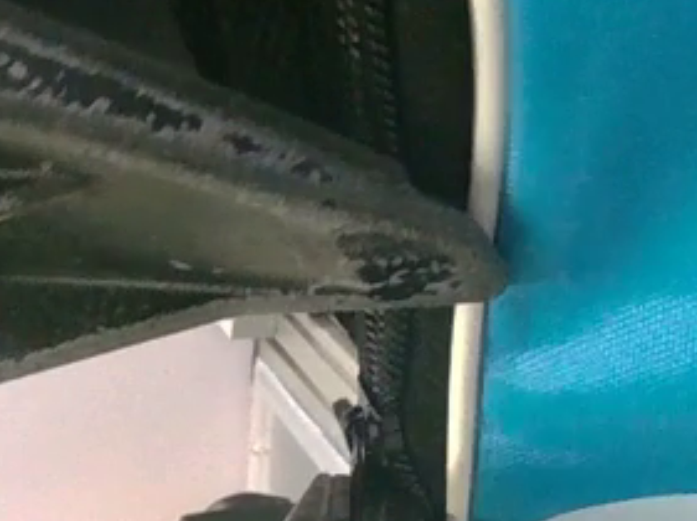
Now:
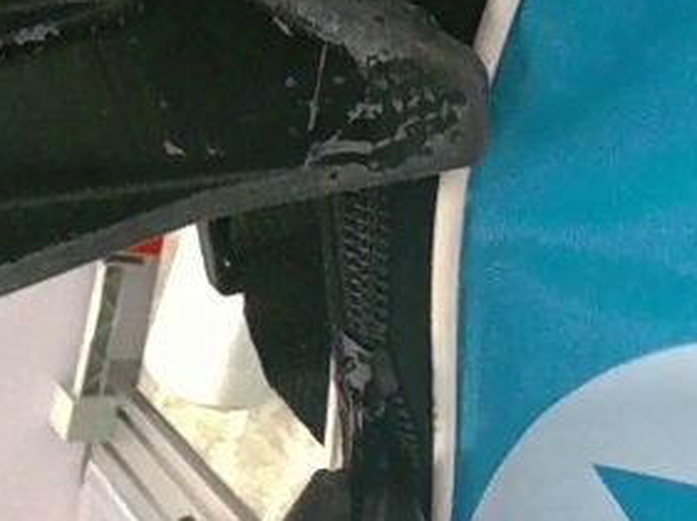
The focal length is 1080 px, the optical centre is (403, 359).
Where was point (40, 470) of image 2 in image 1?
[213, 368]
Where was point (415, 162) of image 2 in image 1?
moved
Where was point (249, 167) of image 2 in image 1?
moved
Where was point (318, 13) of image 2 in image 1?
moved
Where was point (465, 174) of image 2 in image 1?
moved
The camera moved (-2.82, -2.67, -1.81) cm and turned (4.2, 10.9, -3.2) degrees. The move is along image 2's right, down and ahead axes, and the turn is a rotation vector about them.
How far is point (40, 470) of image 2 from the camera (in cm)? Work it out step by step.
In image 1: (213, 368)
Lens distortion: small
Without the rotation = (213, 368) rotated by (-4.2, -10.9, 3.2) degrees = (-12, 433)
Parallax in x = -12 - 40 = -52 px
Pixels from centre = -12 - 403 = -415 px
Depth = (focal length * move right - pixels from centre * move ahead) / parallax = (1080 * (-2.82) - (-415) * (-1.81)) / (-52) = (-3045.6 - 751.15) / (-52) = -3796.75 / (-52) = 73.0 cm
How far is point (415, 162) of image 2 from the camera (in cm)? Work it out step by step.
In image 1: it moved, so can't triangulate
Depth by eye ~ 10.8 cm
